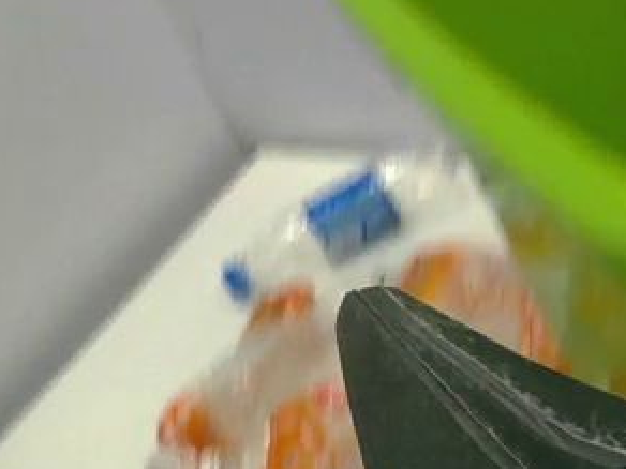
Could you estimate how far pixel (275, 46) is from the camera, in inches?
38.2 in.
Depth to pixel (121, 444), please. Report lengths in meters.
0.811 m.
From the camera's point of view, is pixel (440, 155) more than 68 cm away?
Yes.
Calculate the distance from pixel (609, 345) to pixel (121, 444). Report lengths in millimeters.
537 mm.
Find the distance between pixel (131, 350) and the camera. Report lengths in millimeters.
912 mm.
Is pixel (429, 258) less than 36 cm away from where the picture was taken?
No.
